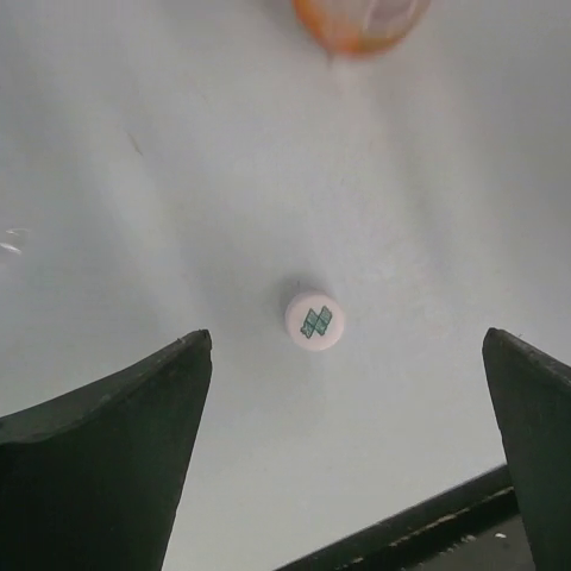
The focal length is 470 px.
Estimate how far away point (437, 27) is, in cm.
23.9
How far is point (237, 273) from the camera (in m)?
0.23
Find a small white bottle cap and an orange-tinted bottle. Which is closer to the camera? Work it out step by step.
Small white bottle cap: at (315, 318), depth ≈ 23.9 cm
Orange-tinted bottle: at (350, 26), depth ≈ 19.8 cm
Depths: 19.8 < 23.9
Answer: orange-tinted bottle
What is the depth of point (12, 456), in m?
0.06
